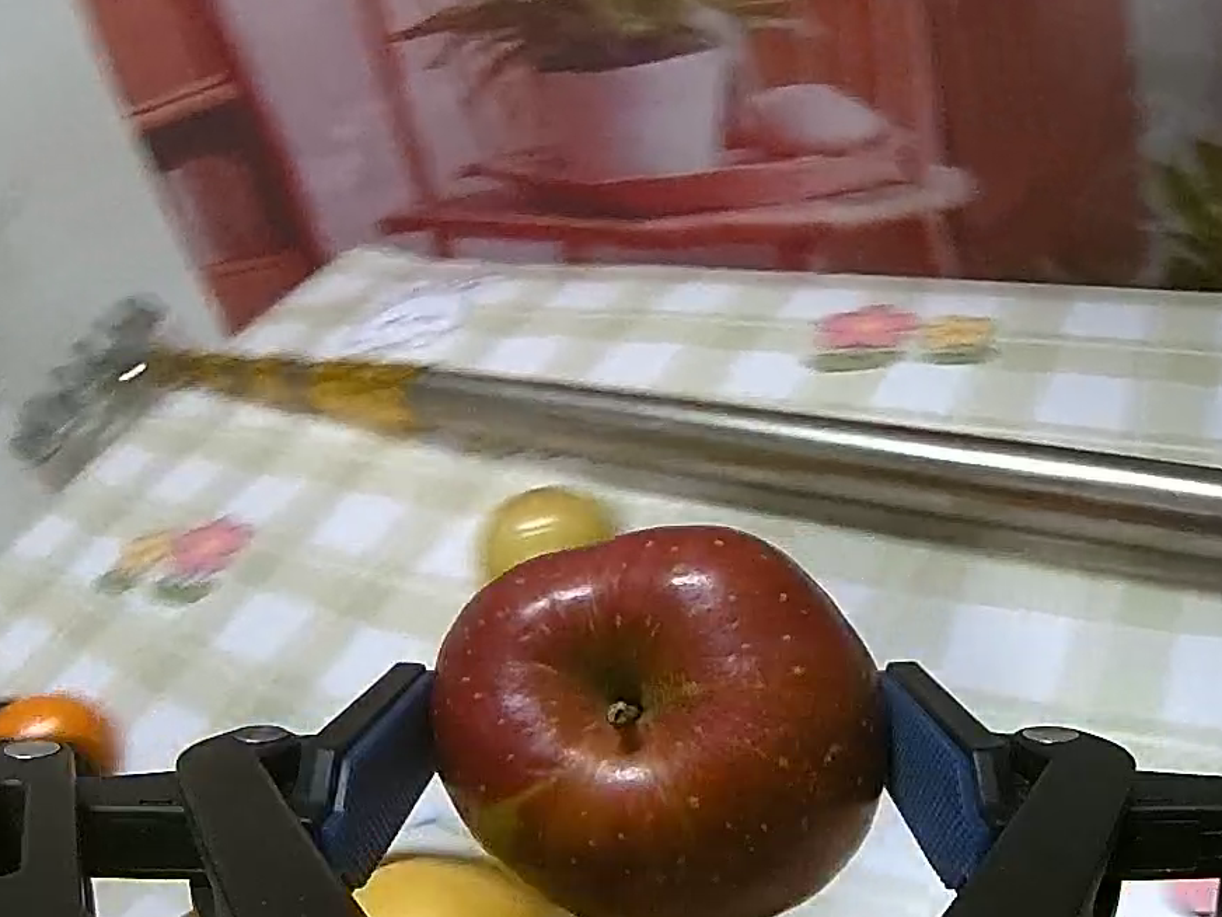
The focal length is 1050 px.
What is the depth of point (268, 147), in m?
0.844
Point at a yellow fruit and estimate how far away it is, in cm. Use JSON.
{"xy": [545, 519], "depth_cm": 33.2}
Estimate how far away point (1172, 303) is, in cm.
41.7
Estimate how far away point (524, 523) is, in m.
0.332
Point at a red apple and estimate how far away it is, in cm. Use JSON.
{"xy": [653, 670], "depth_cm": 12.8}
